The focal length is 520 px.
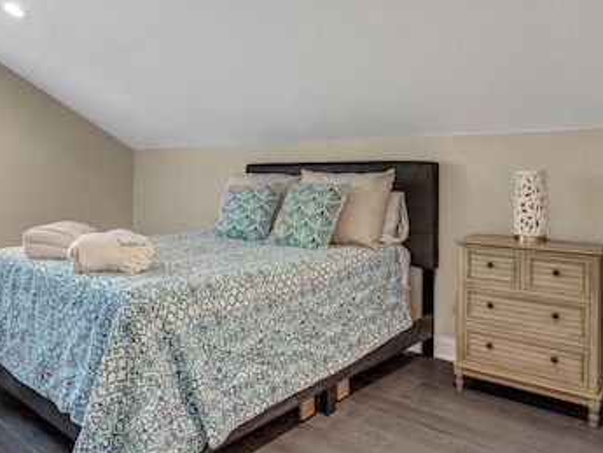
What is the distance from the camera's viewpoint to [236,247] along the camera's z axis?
2791mm

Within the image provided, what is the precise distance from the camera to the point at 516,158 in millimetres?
2895

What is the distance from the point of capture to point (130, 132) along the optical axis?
14.9 ft

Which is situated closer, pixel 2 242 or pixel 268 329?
pixel 268 329

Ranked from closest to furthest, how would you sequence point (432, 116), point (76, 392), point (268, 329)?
point (76, 392) < point (268, 329) < point (432, 116)

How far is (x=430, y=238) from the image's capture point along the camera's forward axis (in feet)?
10.2

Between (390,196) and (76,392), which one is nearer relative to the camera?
(76,392)

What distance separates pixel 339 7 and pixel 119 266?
1480mm

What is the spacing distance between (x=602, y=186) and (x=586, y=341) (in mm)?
756

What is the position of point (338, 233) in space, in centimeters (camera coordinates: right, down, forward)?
(19, 3, 295)

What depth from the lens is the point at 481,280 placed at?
2688 millimetres

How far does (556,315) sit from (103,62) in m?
3.00

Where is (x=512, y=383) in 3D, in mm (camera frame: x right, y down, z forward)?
(965, 716, 2651)

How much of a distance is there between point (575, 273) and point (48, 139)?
391 centimetres

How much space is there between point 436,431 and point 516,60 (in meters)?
1.64

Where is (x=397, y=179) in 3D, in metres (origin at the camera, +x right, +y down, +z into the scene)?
(0.56, -0.29, 3.19)

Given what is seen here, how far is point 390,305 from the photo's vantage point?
2.88 m

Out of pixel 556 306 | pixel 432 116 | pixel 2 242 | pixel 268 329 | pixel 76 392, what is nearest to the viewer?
pixel 76 392

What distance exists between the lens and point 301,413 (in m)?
2.35

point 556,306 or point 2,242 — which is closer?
point 556,306

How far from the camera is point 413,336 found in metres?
3.05

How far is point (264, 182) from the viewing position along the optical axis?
3390 millimetres

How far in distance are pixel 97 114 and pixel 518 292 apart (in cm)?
353
